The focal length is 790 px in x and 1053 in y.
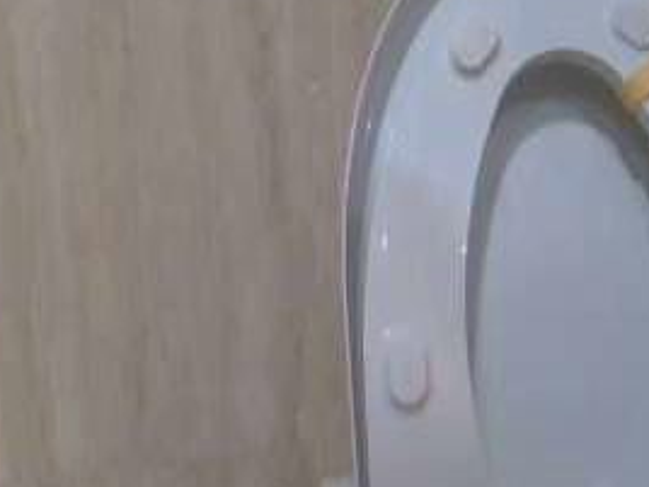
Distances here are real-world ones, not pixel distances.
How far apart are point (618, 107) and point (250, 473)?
1.646 feet

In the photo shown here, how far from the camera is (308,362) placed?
0.913 metres

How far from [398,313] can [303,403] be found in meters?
0.353

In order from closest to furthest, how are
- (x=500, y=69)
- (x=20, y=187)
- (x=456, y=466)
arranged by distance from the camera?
1. (x=456, y=466)
2. (x=500, y=69)
3. (x=20, y=187)

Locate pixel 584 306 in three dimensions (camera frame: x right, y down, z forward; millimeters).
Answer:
(210, 40, 650)

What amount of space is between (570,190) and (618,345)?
10.2 centimetres

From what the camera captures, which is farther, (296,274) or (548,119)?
(296,274)

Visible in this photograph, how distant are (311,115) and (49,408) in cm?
39.4

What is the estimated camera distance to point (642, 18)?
63.6 cm

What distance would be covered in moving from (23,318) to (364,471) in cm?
50.1

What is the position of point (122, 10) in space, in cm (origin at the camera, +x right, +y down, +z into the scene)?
(-22.9, -19.4, 88.9)

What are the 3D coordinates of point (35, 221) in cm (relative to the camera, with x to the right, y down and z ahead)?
(-33.3, -1.8, 88.6)

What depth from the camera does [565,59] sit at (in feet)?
2.096

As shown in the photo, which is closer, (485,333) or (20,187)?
(485,333)

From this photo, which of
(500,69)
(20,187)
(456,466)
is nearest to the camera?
(456,466)

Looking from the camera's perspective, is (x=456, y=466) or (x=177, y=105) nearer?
(x=456, y=466)

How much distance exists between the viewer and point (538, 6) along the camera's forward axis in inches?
25.32

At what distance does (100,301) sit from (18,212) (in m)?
0.120

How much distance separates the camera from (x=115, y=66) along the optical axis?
35.01 inches

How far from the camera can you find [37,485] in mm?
889

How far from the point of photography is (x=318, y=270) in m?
0.911

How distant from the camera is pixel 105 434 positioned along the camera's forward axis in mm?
894

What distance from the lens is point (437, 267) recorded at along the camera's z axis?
0.594m
